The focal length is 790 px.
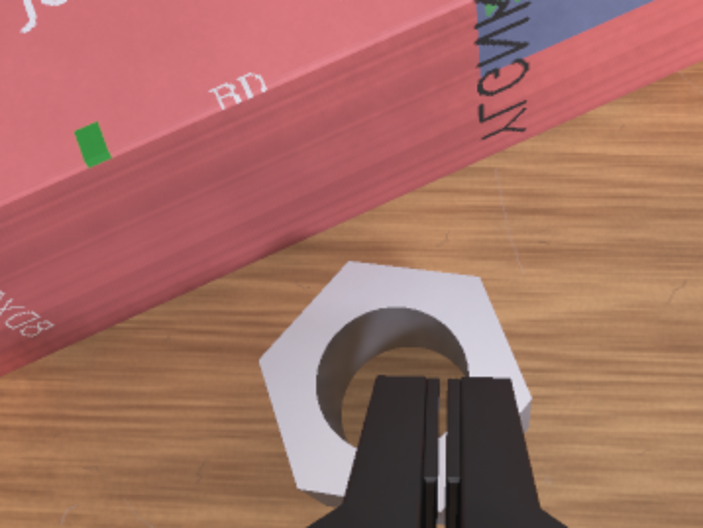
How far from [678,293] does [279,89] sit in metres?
0.080

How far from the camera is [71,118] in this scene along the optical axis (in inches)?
4.88

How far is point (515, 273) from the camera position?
0.149 metres

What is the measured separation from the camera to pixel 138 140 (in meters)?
0.120

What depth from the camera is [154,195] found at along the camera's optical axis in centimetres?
13.1

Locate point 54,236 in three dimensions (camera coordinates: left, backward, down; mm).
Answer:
(46, -130, -4)

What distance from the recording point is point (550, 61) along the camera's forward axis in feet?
0.462

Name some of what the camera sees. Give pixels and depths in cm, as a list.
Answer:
- nut (364, 332): 13.6 cm
- box (234, 69): 12.2 cm

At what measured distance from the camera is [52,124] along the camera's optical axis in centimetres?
12.4

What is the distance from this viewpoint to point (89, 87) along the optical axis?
0.413 ft

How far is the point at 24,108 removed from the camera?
0.126 meters

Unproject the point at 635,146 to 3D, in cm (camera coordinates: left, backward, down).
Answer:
(-5.7, -15.6, -2.4)

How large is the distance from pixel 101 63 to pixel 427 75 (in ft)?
0.164
